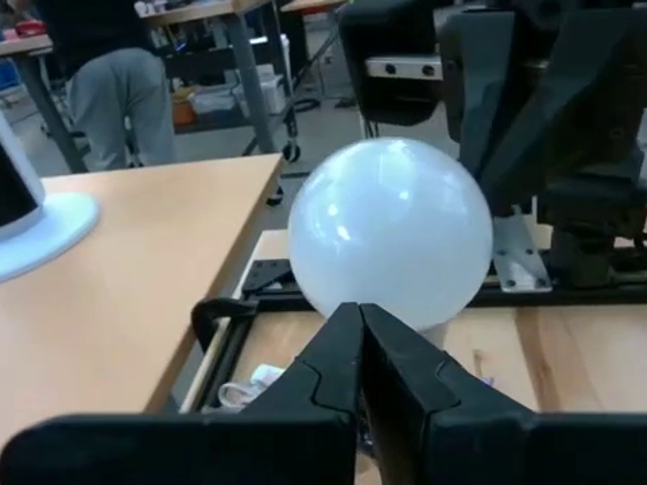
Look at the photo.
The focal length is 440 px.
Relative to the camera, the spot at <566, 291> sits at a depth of 18 in.
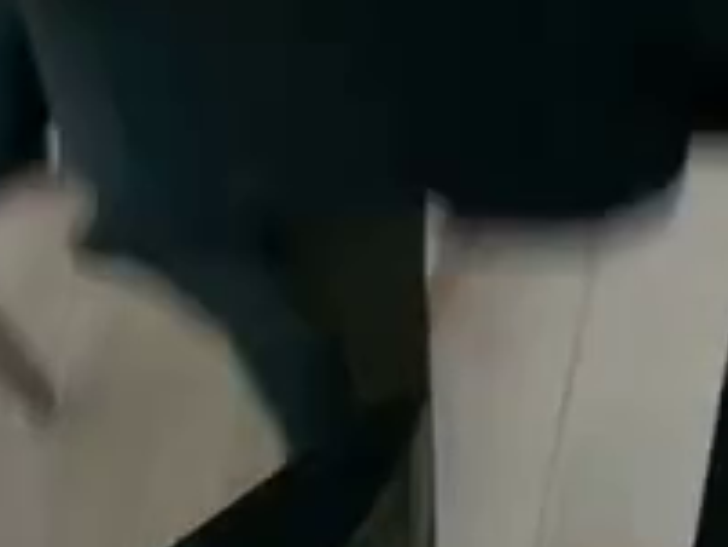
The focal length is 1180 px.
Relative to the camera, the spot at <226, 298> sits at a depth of 6 in.
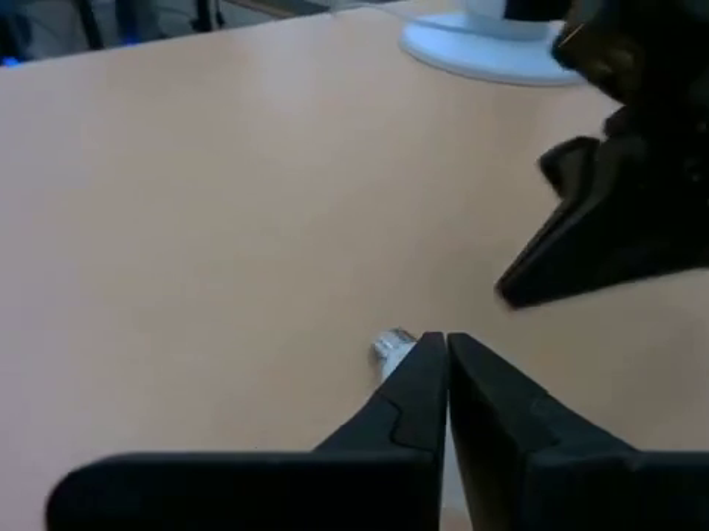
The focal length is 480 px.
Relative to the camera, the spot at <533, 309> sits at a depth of 11 in.
